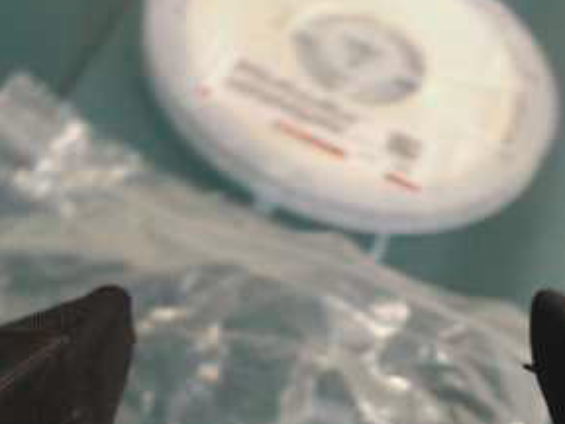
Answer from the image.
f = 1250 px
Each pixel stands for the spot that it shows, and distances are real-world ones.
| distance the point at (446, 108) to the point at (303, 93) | 54 millimeters |
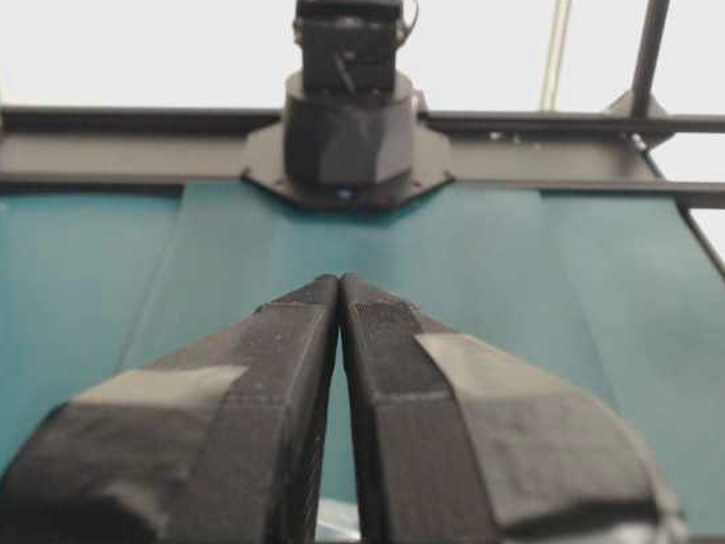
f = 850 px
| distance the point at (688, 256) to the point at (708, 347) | 99 millimeters |
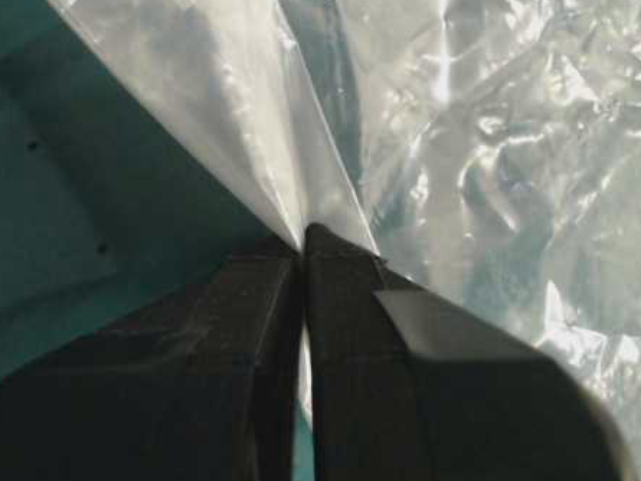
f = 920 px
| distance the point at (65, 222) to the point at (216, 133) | 37 millimeters |
